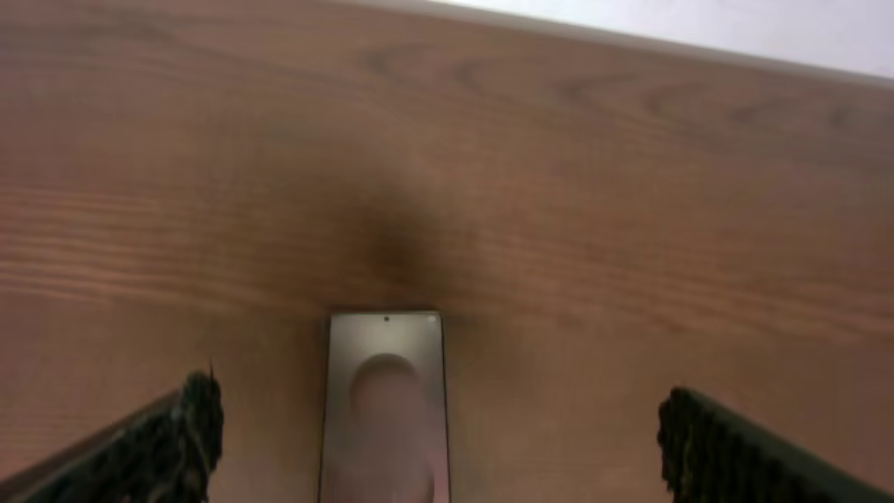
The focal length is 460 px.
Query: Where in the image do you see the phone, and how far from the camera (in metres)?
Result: (387, 405), 0.288 m
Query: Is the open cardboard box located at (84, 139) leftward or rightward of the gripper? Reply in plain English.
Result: The camera can't see the open cardboard box from here.
